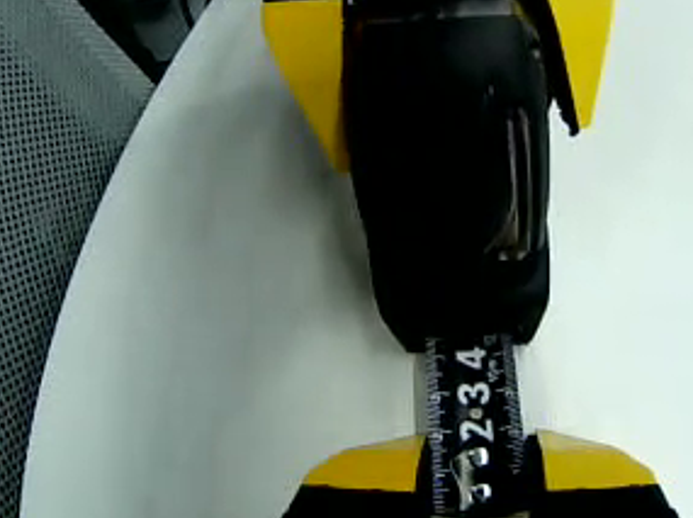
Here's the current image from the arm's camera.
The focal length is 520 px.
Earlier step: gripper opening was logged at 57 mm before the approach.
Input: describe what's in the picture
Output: A black tape measure with its printed tape partly pulled out over a white surface, with yellow and black gripper parts at the top and bottom and grey mesh on the left.
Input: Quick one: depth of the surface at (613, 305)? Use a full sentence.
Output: Seen from the camera, the surface at (613, 305) lies at a depth of 13.9 cm.
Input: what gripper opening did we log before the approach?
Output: It was logged at 57 mm.
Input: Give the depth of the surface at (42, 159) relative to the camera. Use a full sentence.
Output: The depth of the surface at (42, 159) is 21.5 cm.
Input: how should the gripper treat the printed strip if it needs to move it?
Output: Grip it lightly and pull it straight so it doesn't kink or snap back.
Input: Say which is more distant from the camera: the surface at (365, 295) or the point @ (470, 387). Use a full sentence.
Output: Looking at the surface at (365, 295) and the point @ (470, 387), the one further back is the surface at (365, 295).
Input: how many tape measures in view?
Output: Just one
